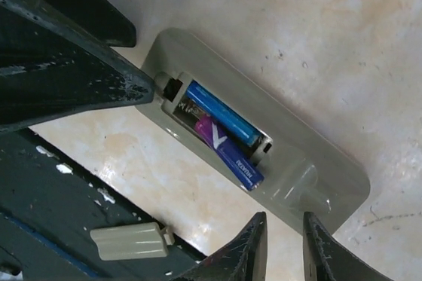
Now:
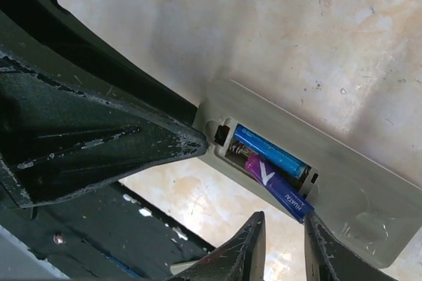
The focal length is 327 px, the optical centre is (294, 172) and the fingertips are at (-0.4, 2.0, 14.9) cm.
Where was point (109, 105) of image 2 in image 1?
[38, 22]
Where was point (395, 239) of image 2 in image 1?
[336, 214]
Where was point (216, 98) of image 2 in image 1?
[171, 47]
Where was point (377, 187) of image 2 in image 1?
[328, 163]
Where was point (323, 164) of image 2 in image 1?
[278, 135]
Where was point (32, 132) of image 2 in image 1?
out of view
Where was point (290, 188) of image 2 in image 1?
[241, 154]
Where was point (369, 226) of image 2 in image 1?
[315, 200]
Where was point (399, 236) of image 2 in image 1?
[340, 211]
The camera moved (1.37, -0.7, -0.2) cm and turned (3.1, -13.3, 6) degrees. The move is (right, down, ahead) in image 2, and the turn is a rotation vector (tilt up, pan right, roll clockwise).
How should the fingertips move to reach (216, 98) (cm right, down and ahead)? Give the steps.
In image 1: (171, 47)
Lens distortion: small
Without the rotation = (171, 47) rotated by (-3.1, 13.3, -6) degrees = (243, 82)
Shift in x = 243 - 216 = 27 px
Pixels from centre = 243 - 294 = -51 px
Depth = (focal length × move right - pixels from centre × move ahead) / shift = (327 × 1.37 - (-51) × (-0.2)) / 27 = (447.99 - 10.2) / 27 = 437.79 / 27 = 16.2 cm
Right of the camera = (x - centre x) × depth / focal length = (216 - 294) × 16.2 / 327 = -3.9 cm
Down from the camera = (y - centre y) × depth / focal length = (98 - 172) × 16.2 / 327 = -3.7 cm
From the fingertips = (right, down, depth) - fingertips = (-3.9, -3.7, 16.2) - (-0.4, 2.0, 14.9) = (-3.5, -5.7, 1.3) cm
Between the fingers? no
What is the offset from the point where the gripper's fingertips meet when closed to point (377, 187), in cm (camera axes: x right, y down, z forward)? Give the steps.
In image 1: (328, 163)
Lens distortion: small
Without the rotation = (328, 163) rotated by (-3.1, 13.3, -6) degrees = (408, 173)
Shift in x = 408 - 377 = 31 px
Pixels from centre = 408 - 294 = 114 px
Depth = (focal length × move right - pixels from centre × move ahead) / shift = (327 × 1.37 - 114 × (-0.2)) / 31 = (447.99 - (-22.8)) / 31 = 470.79 / 31 = 15.2 cm
Right of the camera = (x - centre x) × depth / focal length = (377 - 294) × 15.2 / 327 = 3.9 cm
Down from the camera = (y - centre y) × depth / focal length = (187 - 172) × 15.2 / 327 = 0.7 cm
From the fingertips = (right, down, depth) - fingertips = (3.9, 0.7, 15.2) - (-0.4, 2.0, 14.9) = (4.3, -1.3, 0.3) cm
Between the fingers? maybe
